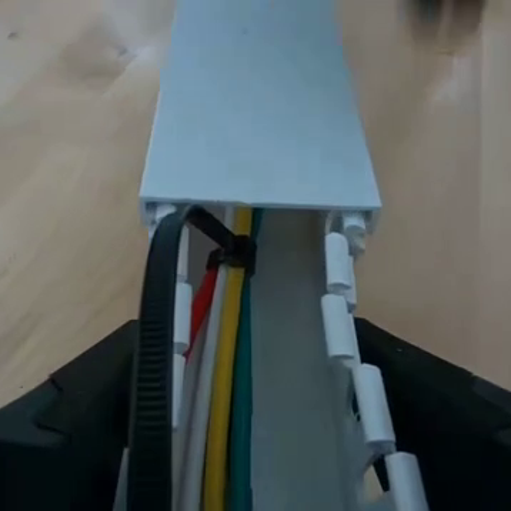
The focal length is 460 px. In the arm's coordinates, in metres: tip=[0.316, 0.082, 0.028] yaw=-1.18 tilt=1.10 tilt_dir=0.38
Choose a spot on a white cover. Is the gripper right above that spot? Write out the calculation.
White cover: at (256, 100)
Going straight down, the gripper lands at: (246, 378)
Gap right in the picture ≈ 0.001 m
Gap up in the picture ≈ 0.048 m
Picture right, in the arm's axes = (cos(yaw), sin(yaw)) = (cos(-1.18), sin(-1.18)) = (0.381, -0.925)
Picture up, in the arm's axes = (-sin(yaw), cos(yaw)) = (0.925, 0.381)
Move = gap right * picture right + gap up * picture up = 0.001 * (0.381, -0.925) + 0.048 * (0.925, 0.381) = (0.045, 0.017) m
Target = tip + move = (0.316, 0.082) + (0.045, 0.017) = (0.361, 0.099) m
Distance to move = sqrt(0.045^2 + 0.017^2) = 0.048 m
Lined up (within 0.02 m)? 0.048 >= 0.02, so no
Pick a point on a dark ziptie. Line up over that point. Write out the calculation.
Dark ziptie: at (166, 343)
Going straight down, the gripper lands at: (246, 378)
Gap right in the picture ≈ -0.017 m
Gap up in the picture ≈ -0.022 m (measured in the arm's xy plane; from this camera angle, the point appears above the landing spot)
Picture right, in the arm's axes = (cos(yaw), sin(yaw)) = (cos(-1.18), sin(-1.18)) = (0.381, -0.925)
Picture up, in the arm's axes = (-sin(yaw), cos(yaw)) = (0.925, 0.381)
Move = gap right * picture right + gap up * picture up = -0.017 * (0.381, -0.925) + (-0.022) * (0.925, 0.381) = (-0.027, 0.007) m
Target = tip + move = (0.316, 0.082) + (-0.027, 0.007) = (0.289, 0.089) m
Distance to move = sqrt((-0.027)^2 + 0.007^2) = 0.028 m
Already lined up (within 0.02 m)? 0.028 >= 0.02, so no
